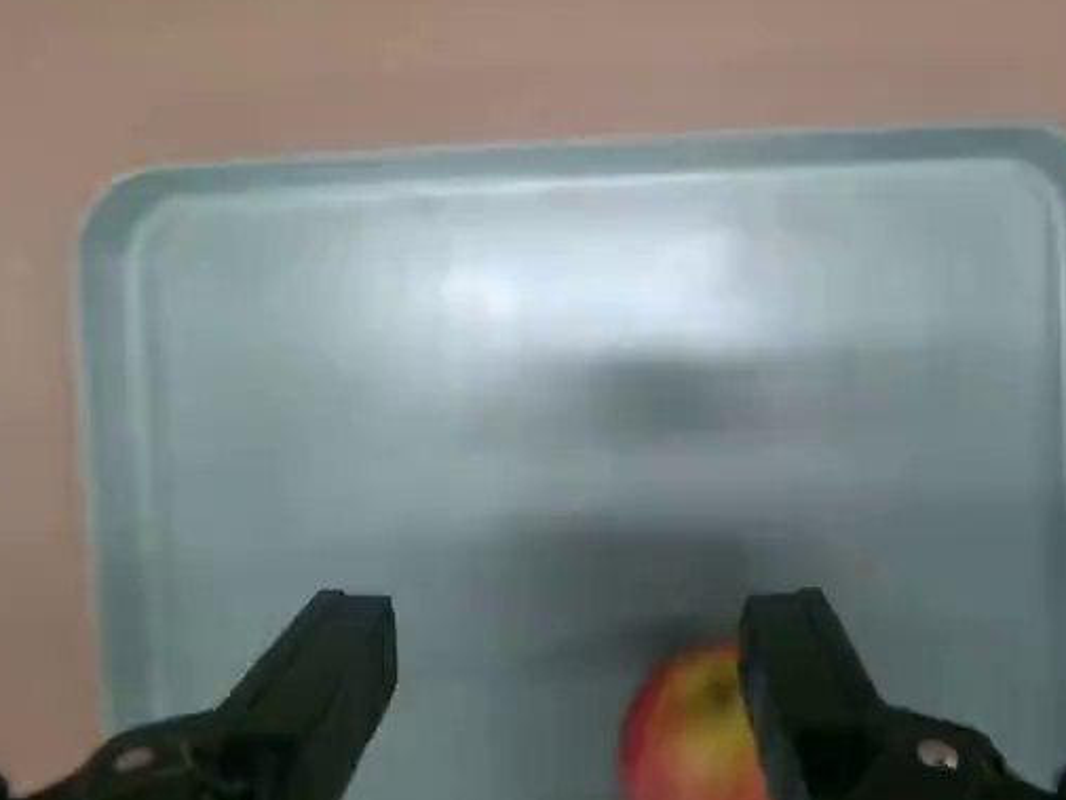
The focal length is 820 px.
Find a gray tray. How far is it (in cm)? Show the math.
Position in the image: (564, 395)
Edge pixels: (590, 143), (618, 719)
Size in the image = √((618 - 590)² + (719 - 143)²) = 577 px
Actual size ≈ 20.2 cm
Depth = focal length × actual size / size in the image = 820 × 20.2 / 577 = 28.7 cm
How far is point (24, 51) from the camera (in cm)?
29.2
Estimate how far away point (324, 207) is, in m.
0.289
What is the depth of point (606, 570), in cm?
28.7
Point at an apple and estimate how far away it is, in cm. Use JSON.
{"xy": [691, 775], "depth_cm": 23.6}
